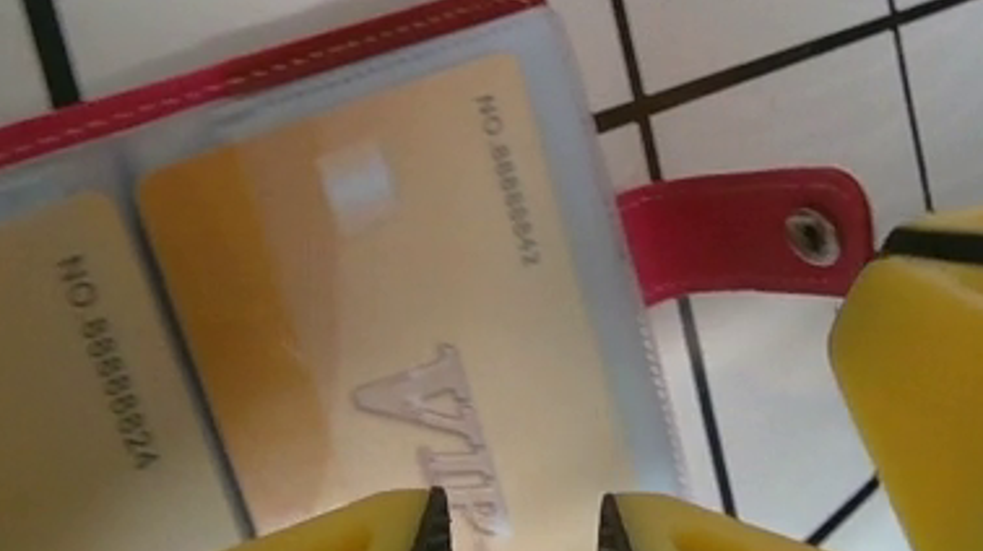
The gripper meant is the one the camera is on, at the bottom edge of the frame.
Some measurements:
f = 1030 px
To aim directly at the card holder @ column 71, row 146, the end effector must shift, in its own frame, up.
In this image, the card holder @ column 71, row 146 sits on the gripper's left.
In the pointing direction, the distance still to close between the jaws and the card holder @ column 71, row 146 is 36 mm.
